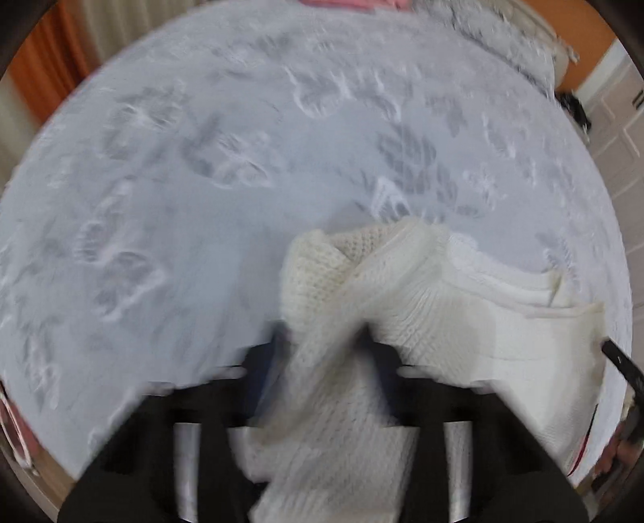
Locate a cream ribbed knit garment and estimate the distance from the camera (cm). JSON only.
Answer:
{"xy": [483, 322], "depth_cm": 16.4}

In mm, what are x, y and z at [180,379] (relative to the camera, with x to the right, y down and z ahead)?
(-95, 80, 134)

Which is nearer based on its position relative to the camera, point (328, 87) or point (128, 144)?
point (128, 144)

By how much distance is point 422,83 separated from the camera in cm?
29.4

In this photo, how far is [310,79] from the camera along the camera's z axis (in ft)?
0.82

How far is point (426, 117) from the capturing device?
257mm

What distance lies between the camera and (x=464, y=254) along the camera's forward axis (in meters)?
0.18

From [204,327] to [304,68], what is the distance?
1.070ft

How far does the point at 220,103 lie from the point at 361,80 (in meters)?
0.18

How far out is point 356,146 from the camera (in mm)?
218

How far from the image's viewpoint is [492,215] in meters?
0.22

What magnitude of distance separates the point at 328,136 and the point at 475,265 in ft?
0.59

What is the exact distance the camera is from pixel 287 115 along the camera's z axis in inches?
8.64

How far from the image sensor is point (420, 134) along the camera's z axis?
0.24 m

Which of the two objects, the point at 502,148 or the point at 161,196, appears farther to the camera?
the point at 502,148

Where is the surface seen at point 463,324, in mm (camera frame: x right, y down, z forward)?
(108, 47, 161)

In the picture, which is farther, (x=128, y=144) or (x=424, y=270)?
(x=128, y=144)

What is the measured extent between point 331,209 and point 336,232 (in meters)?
0.02
